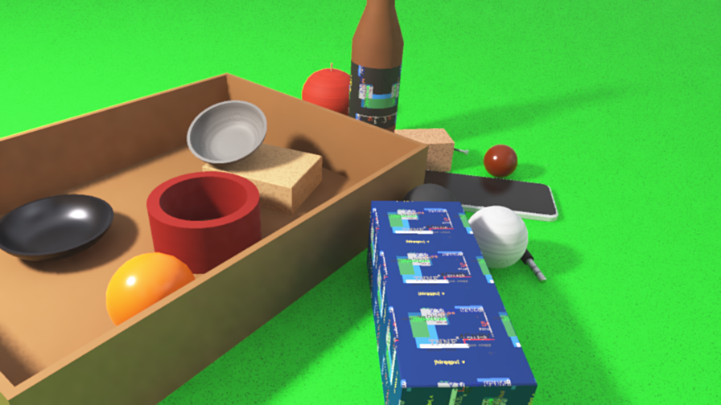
From the viewpoint of this photo, the spot at pixel (x=140, y=131) is 24 in away.
The camera is separated from the spot at pixel (x=50, y=141) by 21 in.
In camera coordinates, the ball at (x=500, y=161) has a depth of 25 in.
Looking at the bowl at (x=55, y=227) and the phone at (x=498, y=194), the camera sits closer to the bowl.
From where the picture was taken, the spot at pixel (x=33, y=149) is about 21 in away.
